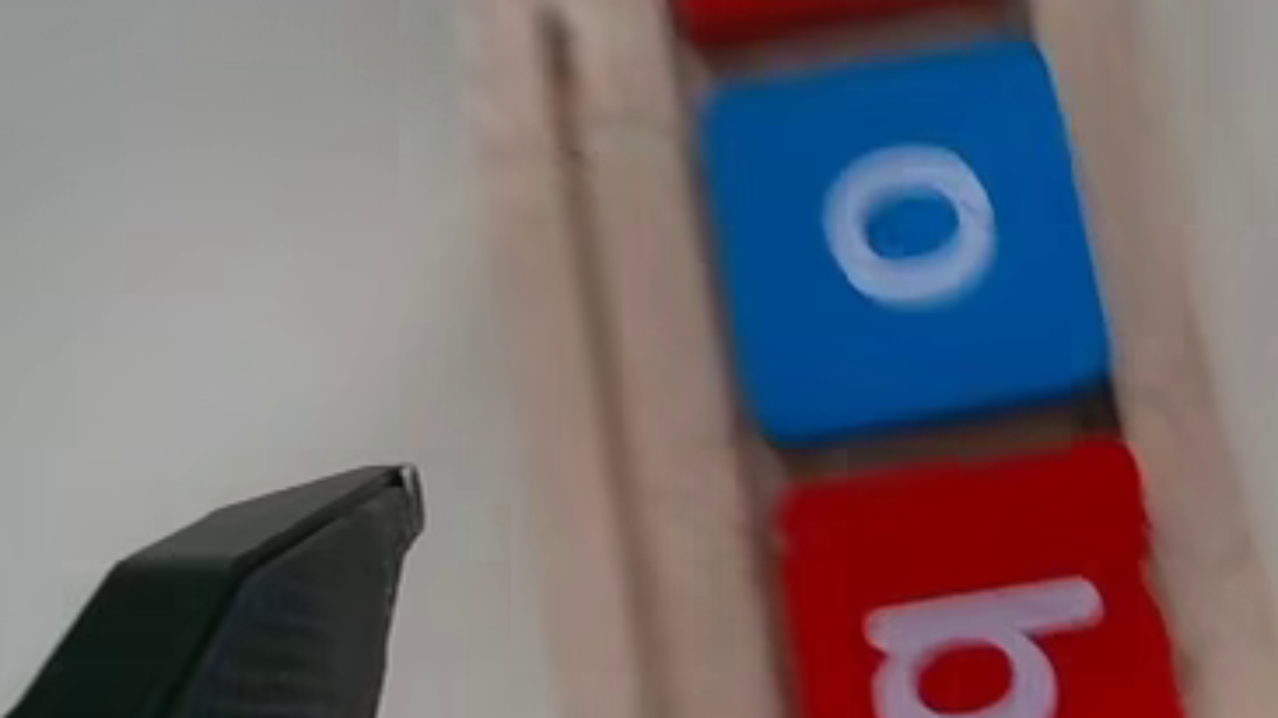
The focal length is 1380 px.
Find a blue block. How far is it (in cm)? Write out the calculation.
Pixel: (891, 197)
Opposite edges: (721, 271), (1080, 210)
Size in the image = √((1080 - 721)² + (271 - 210)²) = 364 px
Physical size ≈ 2.9 cm
Distance from the camera = focal length · physical size / size in the image = 1380 · 2.9 / 364 = 11.0 cm
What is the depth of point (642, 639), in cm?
11.3
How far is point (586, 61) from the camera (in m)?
0.122
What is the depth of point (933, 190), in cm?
11.2
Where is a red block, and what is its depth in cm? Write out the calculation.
Pixel: (982, 663)
Opposite edges: (799, 679), (1161, 618)
Size in the image = √((1161 - 799)² + (679 - 618)²) = 367 px
Physical size ≈ 2.8 cm
Distance from the camera = focal length · physical size / size in the image = 1380 · 2.8 / 367 = 10.5 cm
